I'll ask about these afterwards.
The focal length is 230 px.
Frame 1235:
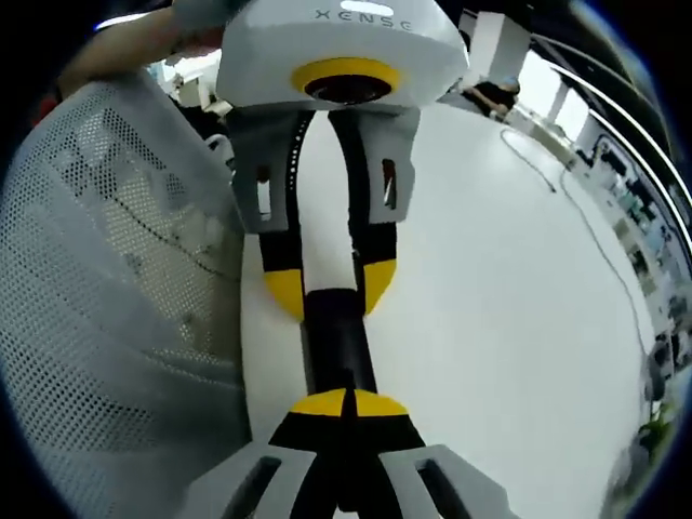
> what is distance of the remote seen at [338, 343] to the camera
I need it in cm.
approximately 13.6 cm
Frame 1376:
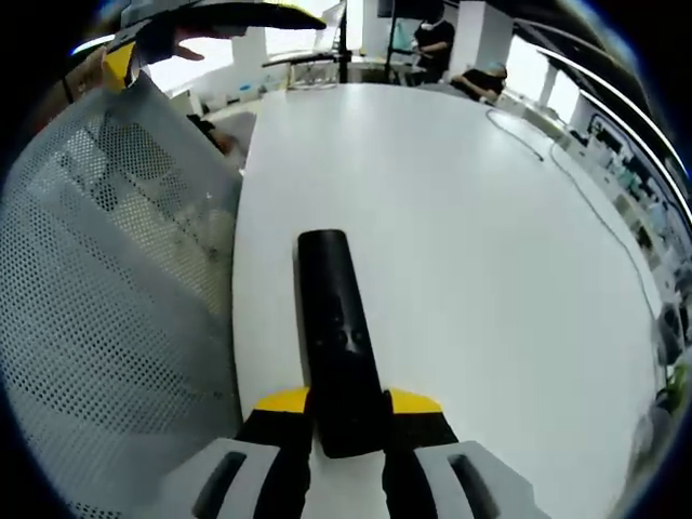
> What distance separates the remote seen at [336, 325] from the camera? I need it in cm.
approximately 12.6 cm
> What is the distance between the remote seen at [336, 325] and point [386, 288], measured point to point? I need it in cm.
approximately 5.3 cm
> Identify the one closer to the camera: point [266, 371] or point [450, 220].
point [266, 371]
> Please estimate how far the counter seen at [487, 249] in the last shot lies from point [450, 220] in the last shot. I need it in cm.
approximately 4.6 cm
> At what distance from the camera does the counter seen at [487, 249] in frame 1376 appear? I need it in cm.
approximately 18.4 cm
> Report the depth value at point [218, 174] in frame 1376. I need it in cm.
approximately 19.5 cm
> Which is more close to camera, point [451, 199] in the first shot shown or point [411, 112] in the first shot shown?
point [411, 112] in the first shot shown
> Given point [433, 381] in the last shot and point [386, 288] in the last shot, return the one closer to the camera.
point [433, 381] in the last shot
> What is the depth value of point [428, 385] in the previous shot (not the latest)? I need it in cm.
approximately 14.1 cm
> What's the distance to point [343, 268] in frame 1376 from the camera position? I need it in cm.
approximately 14.7 cm
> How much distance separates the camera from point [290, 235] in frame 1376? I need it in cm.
approximately 18.5 cm
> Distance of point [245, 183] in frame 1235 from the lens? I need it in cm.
approximately 9.3 cm
